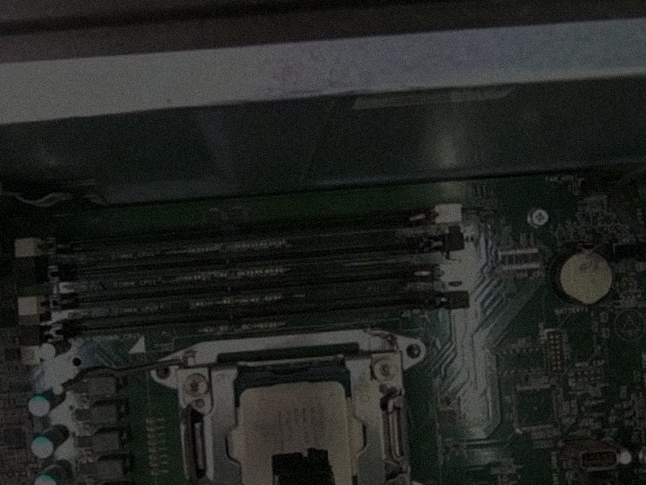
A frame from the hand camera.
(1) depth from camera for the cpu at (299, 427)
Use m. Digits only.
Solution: 0.201
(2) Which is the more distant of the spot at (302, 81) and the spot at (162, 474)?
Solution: spot at (162, 474)
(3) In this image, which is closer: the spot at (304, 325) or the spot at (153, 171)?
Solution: spot at (153, 171)
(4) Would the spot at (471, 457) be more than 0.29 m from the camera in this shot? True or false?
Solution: False.
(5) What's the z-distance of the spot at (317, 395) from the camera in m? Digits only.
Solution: 0.202
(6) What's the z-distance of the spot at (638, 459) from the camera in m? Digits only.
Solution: 0.223
